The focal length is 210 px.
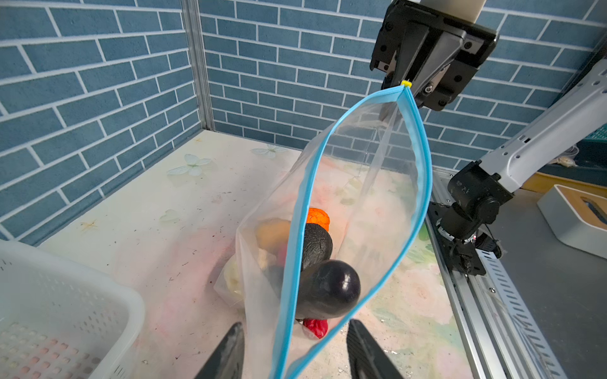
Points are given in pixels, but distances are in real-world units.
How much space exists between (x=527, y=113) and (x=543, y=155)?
38.6cm

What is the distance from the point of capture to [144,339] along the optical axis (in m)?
0.279

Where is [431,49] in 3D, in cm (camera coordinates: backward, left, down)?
(-18.5, -11.9, -12.8)

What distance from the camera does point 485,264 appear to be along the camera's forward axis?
1.447ft

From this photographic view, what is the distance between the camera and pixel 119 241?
0.383m

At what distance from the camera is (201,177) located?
54.7 cm

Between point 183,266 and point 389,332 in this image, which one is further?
point 183,266

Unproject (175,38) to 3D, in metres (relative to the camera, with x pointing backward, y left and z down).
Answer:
(-0.589, 0.332, -0.439)

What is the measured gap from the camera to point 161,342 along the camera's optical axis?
0.916 feet

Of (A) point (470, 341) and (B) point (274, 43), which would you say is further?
(B) point (274, 43)

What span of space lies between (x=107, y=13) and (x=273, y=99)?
0.415 metres

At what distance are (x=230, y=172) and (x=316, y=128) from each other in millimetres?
339

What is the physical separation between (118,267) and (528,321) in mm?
697

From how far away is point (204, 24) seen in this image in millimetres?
629

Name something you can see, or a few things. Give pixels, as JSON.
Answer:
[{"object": "light blue zipper", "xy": [427, 171]}]

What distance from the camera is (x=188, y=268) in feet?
1.183

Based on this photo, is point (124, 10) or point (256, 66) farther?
point (256, 66)

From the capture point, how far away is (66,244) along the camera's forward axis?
0.367 meters
